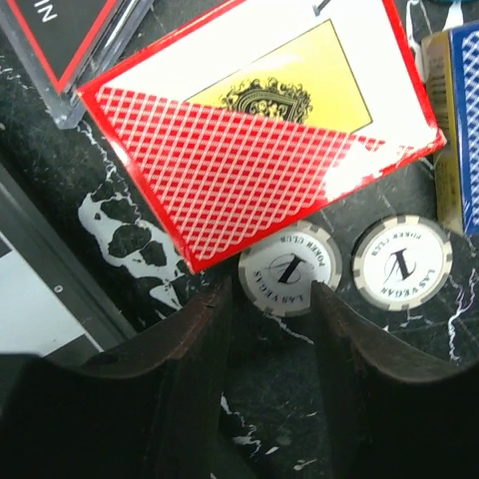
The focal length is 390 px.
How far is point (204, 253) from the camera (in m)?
0.127
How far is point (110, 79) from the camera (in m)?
0.109
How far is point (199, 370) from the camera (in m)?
0.083
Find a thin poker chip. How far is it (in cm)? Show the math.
Location: (278, 268)
Edge pixels: (249, 296), (337, 246)
Size in pixels = sqrt((337 - 249)**2 + (296 - 246)**2) = 101 px
True size ~ 4.0 cm
Depth = focal length * true size / size in pixels = 390 * 4.0 / 101 = 15.4 cm
